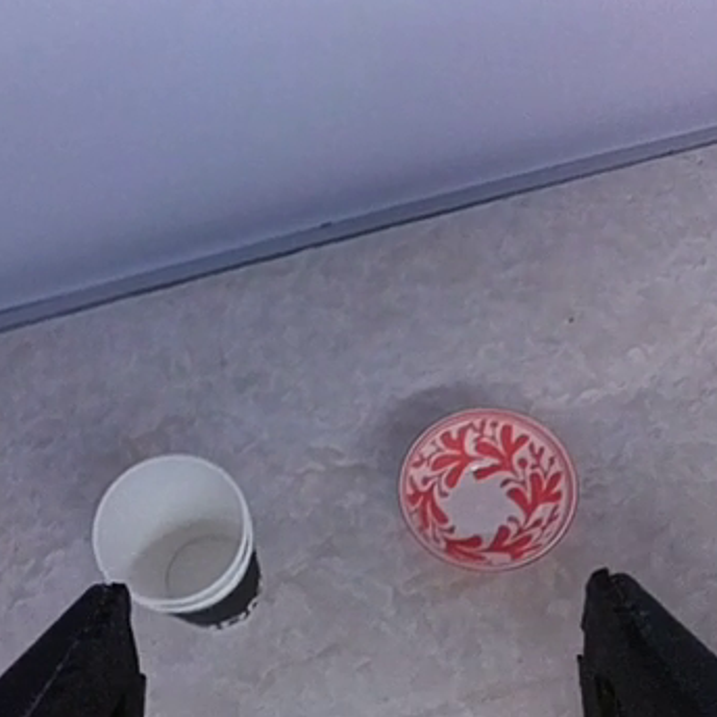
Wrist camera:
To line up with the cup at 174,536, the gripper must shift left.
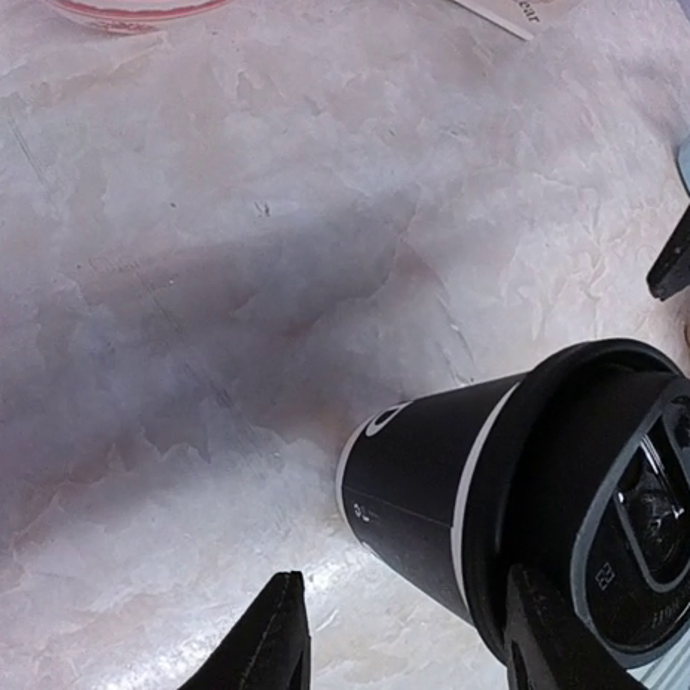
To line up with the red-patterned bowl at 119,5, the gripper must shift left.
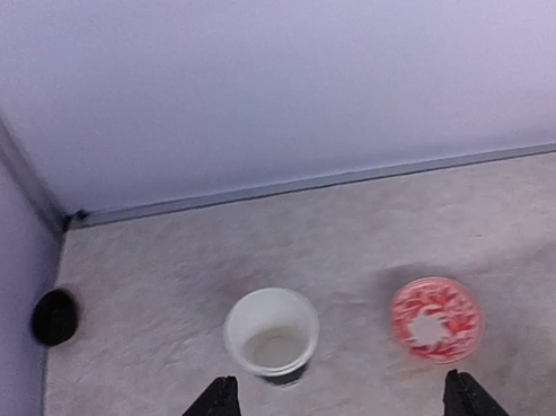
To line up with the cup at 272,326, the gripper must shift left.
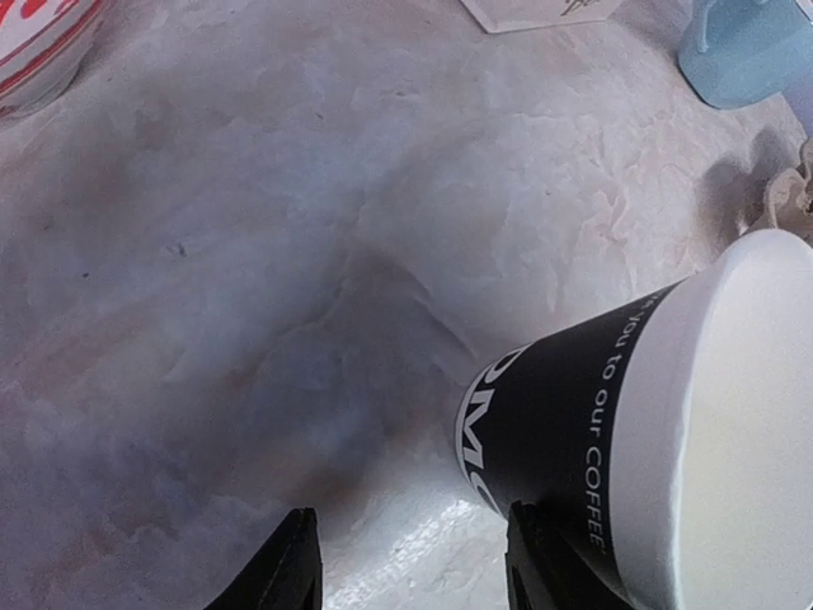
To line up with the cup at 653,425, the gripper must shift right.
